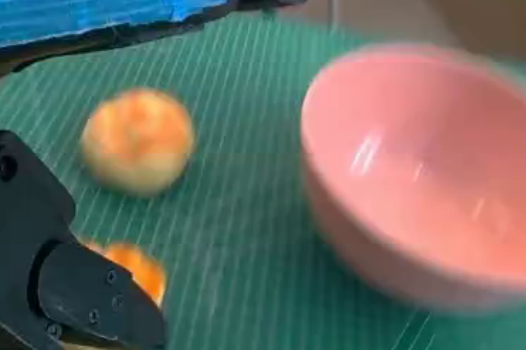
If this photo were rotated 90 degrees counterclockwise, would the round bun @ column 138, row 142 end up nearer the top or bottom?
Answer: bottom
Which border of the frame, right or left, lies nearest the round bun?
Answer: left
If only a small saucer is free to put one down on, which would fit on it less easily, the round bun or the bowl @ column 461, row 196?
Answer: the bowl
What sign is the bowl @ column 461, row 196's horizontal offset from centre if rightward counts as positive, positive or negative?
Answer: positive
Turned upside down by a half turn, would the image show the bowl @ column 461, row 196 in its right half?
Answer: no
If both were equally far from the lens, would the round bun block more of the view behind it than the bowl @ column 461, row 196?
Answer: no
